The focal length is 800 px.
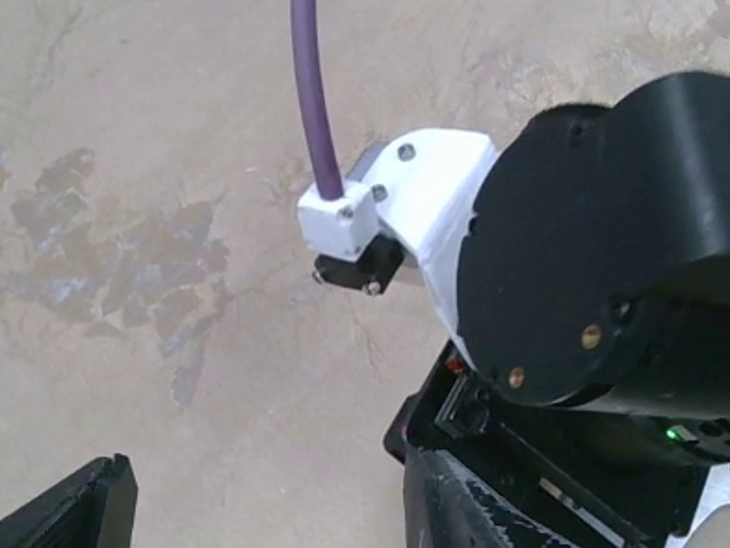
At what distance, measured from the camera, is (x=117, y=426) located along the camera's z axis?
39.0 centimetres

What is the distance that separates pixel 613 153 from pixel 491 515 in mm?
69

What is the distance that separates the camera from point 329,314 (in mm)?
410

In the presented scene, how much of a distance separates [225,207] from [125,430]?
0.133m

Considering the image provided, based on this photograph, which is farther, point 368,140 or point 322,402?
point 368,140

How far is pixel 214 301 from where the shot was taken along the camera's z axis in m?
0.417

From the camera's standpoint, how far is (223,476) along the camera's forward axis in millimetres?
377

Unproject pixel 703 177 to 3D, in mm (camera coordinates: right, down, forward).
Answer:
(53, -15, 130)

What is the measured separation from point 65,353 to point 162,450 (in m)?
0.077

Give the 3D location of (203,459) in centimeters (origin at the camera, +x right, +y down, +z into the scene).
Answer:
(-7.9, 9.1, 38.1)

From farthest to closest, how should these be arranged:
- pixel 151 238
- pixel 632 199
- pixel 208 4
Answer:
pixel 208 4
pixel 151 238
pixel 632 199

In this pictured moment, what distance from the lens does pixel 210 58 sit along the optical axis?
0.486 m

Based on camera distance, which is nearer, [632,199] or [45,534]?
[45,534]

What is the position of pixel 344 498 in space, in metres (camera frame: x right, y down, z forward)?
(-0.010, 0.106, 0.370)

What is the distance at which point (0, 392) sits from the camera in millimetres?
401

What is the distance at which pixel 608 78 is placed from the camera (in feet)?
1.517

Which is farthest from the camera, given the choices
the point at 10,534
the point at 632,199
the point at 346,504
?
the point at 346,504

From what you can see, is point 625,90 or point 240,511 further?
point 625,90

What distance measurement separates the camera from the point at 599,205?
0.478 feet

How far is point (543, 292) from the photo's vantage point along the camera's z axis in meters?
0.155

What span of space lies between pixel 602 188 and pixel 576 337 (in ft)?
0.088

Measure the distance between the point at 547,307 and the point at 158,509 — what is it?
0.277m

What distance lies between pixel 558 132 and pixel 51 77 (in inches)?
16.27
